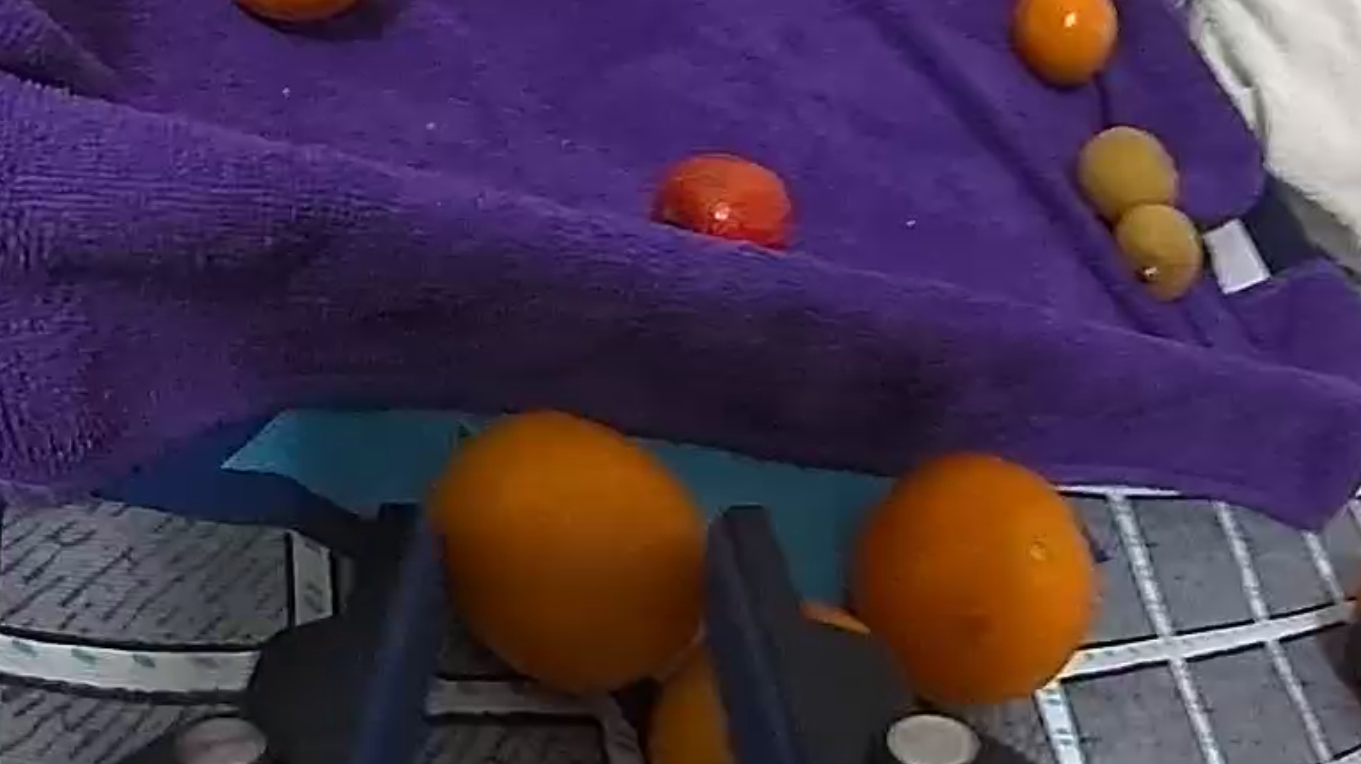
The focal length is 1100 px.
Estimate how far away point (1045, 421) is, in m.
0.180
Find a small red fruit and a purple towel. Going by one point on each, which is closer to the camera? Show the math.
Small red fruit: pixel (741, 201), depth ≈ 17.4 cm
Purple towel: pixel (31, 217), depth ≈ 10.4 cm
Depths: 10.4 < 17.4
Closer: purple towel
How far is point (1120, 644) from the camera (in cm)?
18.4
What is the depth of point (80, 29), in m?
0.142
